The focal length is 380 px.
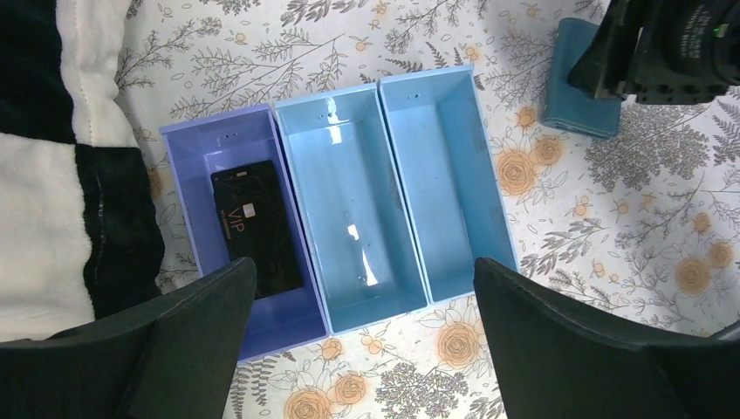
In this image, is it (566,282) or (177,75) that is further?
(566,282)

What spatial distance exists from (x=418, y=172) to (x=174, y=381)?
284 millimetres

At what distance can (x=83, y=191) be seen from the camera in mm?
225

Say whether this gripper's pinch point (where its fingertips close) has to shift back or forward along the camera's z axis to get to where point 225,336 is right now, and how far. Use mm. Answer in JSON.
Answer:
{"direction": "back", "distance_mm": 33}

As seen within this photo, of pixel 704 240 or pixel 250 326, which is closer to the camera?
pixel 250 326

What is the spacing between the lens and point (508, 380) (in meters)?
0.113

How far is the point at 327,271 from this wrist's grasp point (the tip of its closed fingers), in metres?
0.185

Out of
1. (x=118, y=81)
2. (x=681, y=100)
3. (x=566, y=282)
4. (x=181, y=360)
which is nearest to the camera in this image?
(x=181, y=360)

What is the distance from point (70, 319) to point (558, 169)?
403 millimetres

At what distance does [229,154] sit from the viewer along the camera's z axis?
1.065 feet

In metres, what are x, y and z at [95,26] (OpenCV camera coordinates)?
(-0.183, -0.124, 0.246)

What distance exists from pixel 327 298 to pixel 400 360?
88 millimetres

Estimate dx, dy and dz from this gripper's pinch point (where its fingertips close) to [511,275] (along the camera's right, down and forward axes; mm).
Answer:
(46, 1, -32)

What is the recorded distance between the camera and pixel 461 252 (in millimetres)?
347

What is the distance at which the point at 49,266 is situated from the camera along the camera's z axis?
8.05 inches

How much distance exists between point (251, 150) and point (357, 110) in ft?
0.325

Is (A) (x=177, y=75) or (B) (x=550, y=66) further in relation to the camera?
(B) (x=550, y=66)

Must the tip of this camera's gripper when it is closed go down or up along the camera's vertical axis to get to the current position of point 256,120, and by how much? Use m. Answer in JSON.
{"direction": "up", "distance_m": 0.087}

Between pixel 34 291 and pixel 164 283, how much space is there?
0.378 feet

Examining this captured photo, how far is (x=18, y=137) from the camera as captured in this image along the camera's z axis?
0.645ft

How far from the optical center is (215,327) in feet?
0.357

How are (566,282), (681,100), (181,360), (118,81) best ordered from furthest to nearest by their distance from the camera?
(566,282) > (118,81) > (681,100) > (181,360)

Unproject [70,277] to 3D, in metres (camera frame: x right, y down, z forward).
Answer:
(-0.176, 0.037, 0.217)

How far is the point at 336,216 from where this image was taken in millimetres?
332

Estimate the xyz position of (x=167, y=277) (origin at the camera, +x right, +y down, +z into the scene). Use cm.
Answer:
(-17.2, 5.3, 31.3)

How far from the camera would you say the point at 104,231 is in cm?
23.4

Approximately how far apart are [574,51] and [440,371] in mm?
327
